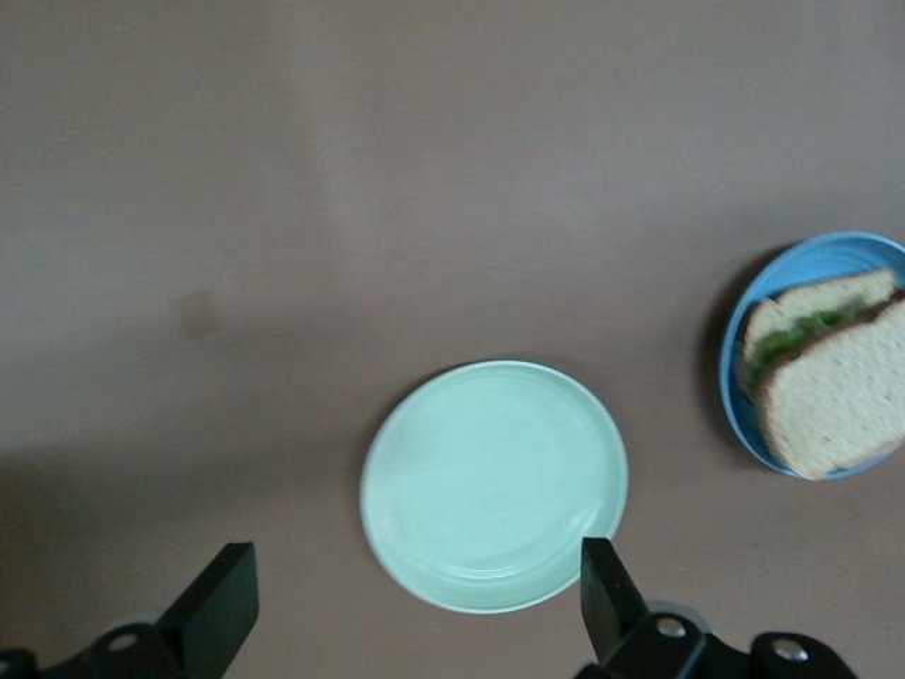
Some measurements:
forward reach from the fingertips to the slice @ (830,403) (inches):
9.4
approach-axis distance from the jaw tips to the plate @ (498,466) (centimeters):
25.0
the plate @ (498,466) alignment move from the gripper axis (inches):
right: 1.6, then down: 2.0
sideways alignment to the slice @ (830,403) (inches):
right: 11.3
